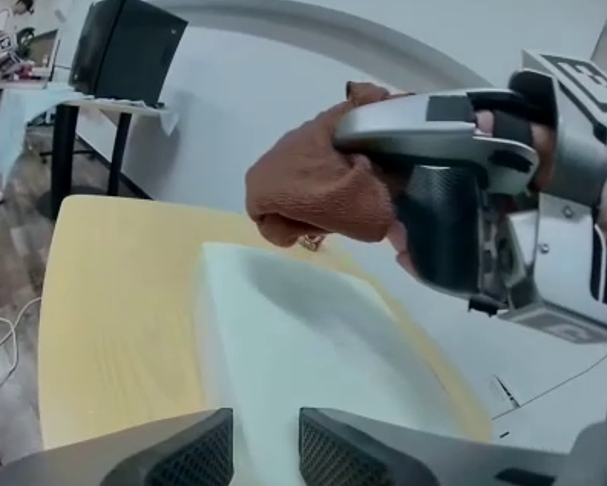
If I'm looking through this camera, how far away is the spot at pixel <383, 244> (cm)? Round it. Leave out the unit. 104
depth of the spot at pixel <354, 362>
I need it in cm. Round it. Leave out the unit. 15
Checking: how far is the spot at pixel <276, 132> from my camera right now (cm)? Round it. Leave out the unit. 117
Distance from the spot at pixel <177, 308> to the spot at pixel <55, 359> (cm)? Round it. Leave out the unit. 11
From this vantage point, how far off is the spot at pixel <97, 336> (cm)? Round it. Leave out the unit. 12
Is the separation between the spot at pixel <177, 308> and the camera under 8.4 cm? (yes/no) No.
